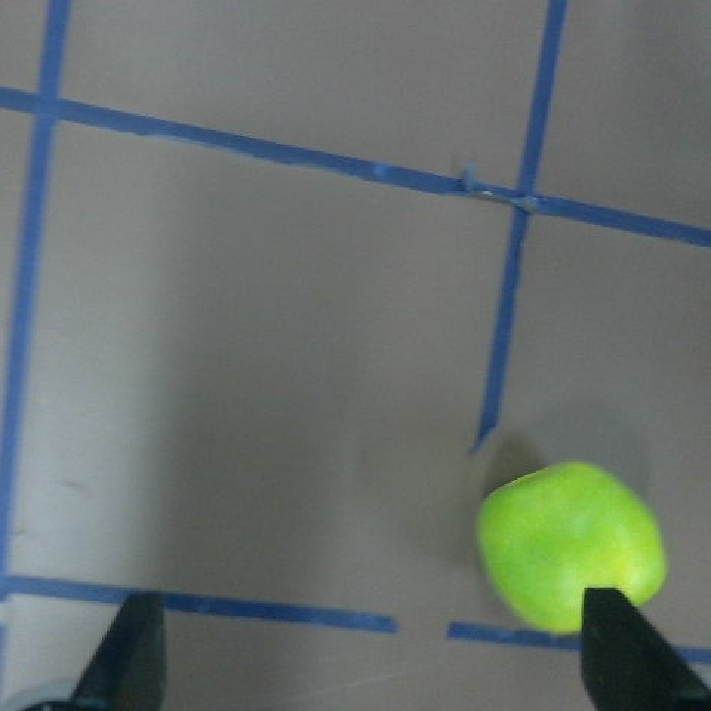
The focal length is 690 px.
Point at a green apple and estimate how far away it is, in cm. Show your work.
Location: (563, 532)
Edges: (490, 578), (651, 512)
Span in pixels = sqrt((651 - 490)^2 + (578 - 512)^2) = 174 px
Actual span ≈ 8.5 cm
Depth = focal length * actual span / span in pixels = 690 * 8.5 / 174 = 33.7 cm
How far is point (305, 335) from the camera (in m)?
0.36
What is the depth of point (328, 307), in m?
0.36
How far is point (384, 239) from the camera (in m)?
0.36
